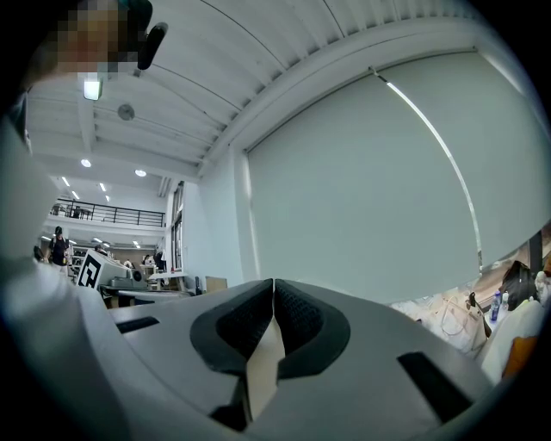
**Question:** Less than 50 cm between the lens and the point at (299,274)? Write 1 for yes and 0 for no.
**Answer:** 0

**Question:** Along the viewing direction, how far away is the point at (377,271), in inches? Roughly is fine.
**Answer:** 25

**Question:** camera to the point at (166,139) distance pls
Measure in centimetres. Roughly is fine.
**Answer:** 132

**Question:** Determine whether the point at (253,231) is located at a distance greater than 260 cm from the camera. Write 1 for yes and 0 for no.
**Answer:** 0

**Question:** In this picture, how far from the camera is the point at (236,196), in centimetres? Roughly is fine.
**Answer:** 128

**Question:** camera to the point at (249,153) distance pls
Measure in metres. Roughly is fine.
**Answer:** 1.53

